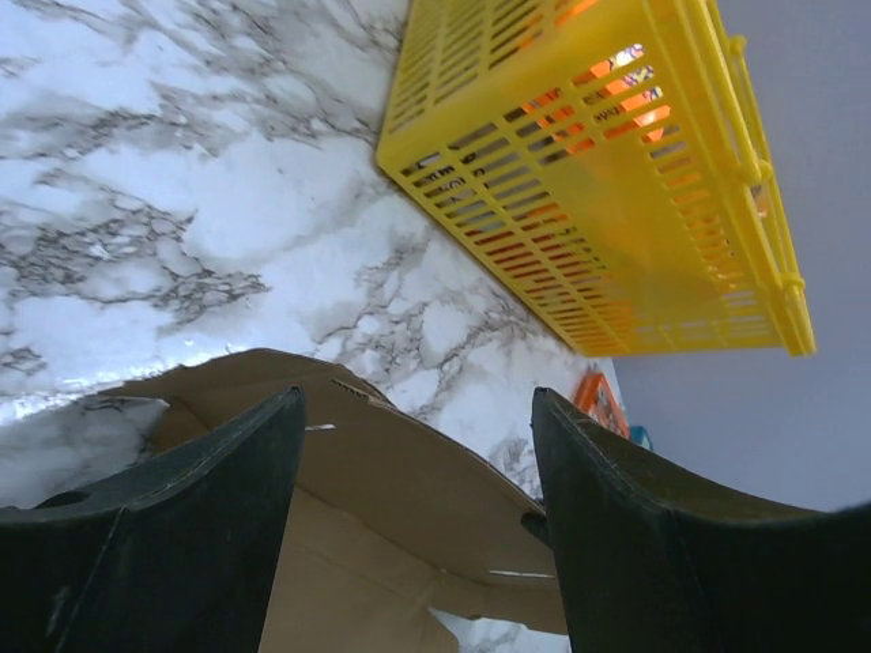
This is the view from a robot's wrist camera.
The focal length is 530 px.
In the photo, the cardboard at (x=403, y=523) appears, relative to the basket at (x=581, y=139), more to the left.
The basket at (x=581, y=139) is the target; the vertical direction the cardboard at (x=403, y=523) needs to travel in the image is up.
